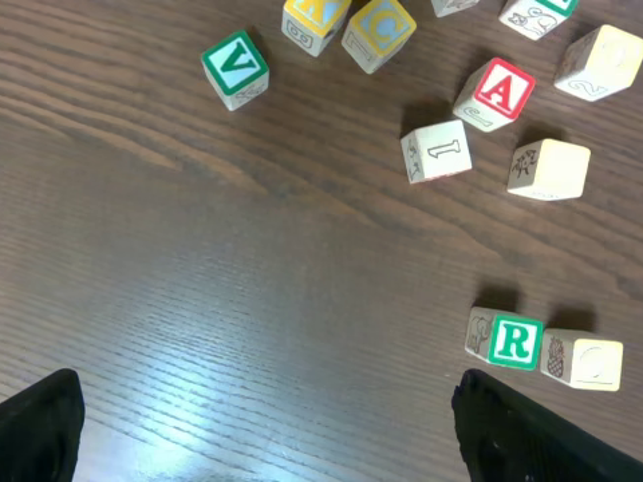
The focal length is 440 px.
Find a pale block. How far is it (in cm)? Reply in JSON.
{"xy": [436, 146], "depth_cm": 25.5}
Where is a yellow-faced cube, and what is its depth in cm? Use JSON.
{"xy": [551, 161], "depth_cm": 25.5}
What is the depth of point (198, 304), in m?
0.286
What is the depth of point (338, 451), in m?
0.288
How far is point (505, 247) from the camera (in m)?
0.287
